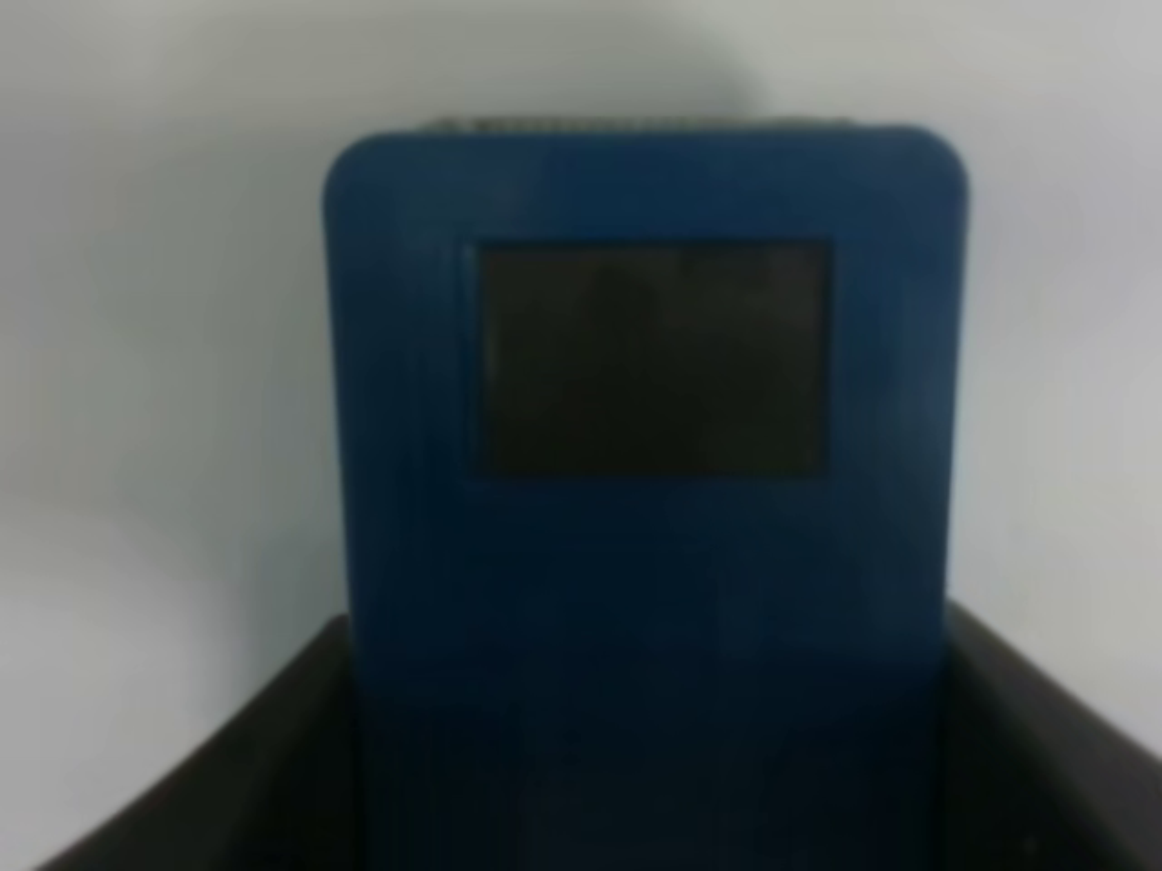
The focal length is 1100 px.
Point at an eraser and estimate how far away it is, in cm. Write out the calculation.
Location: (645, 273)
Endpoints: (345, 495), (948, 495)
Size in the image = 948 - 345 = 603 px
Physical size: about 5.2 cm
Depth = focal length * physical size / size in the image = 1100 * 5.2 / 603 = 9.5 cm
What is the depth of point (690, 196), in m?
0.091
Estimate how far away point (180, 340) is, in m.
0.134
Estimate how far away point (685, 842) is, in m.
0.100
